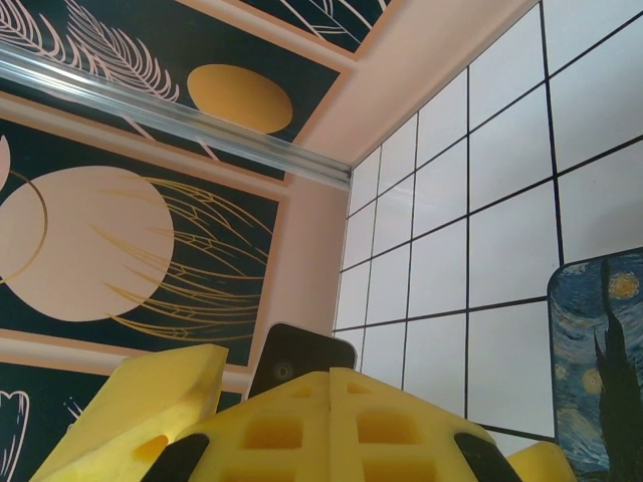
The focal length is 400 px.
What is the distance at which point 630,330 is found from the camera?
6.89 inches

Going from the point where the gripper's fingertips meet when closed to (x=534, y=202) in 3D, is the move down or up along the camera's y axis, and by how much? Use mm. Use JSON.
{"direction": "up", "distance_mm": 71}

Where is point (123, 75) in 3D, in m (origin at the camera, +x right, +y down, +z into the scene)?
(-0.322, -0.276, 0.640)

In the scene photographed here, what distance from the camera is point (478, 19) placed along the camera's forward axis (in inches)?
17.98

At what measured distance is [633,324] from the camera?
174mm

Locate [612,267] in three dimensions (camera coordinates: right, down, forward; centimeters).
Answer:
(14.0, 1.1, 18.9)

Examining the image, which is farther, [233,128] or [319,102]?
[233,128]

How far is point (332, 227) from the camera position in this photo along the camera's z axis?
0.77 metres

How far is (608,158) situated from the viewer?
0.28m

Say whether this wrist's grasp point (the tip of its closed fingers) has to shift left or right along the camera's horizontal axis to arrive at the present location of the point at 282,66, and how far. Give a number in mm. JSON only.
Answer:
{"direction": "left", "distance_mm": 58}

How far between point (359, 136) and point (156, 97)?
0.36 meters

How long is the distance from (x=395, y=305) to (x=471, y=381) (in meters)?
0.16

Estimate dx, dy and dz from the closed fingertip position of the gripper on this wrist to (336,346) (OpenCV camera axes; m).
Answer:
(0.005, 0.012, 0.090)

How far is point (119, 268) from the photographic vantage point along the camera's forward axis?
2.046 ft

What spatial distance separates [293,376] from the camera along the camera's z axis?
0.17 metres

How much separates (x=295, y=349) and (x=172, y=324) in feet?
1.69

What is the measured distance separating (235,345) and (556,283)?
0.54 m

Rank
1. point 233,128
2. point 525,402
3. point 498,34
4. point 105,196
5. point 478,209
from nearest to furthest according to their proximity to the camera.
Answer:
point 525,402 < point 478,209 < point 498,34 < point 105,196 < point 233,128

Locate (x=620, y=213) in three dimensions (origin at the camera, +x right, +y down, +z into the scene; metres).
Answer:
(0.203, -0.022, 0.266)

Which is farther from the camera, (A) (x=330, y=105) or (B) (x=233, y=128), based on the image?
(B) (x=233, y=128)

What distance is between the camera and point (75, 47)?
593 millimetres

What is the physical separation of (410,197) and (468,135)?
0.11 meters

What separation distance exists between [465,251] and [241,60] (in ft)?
1.37

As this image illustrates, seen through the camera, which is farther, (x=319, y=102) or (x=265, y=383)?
(x=319, y=102)

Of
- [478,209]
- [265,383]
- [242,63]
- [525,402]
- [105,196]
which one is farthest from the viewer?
[105,196]

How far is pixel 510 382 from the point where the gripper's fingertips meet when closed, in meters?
0.28

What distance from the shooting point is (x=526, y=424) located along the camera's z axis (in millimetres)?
290
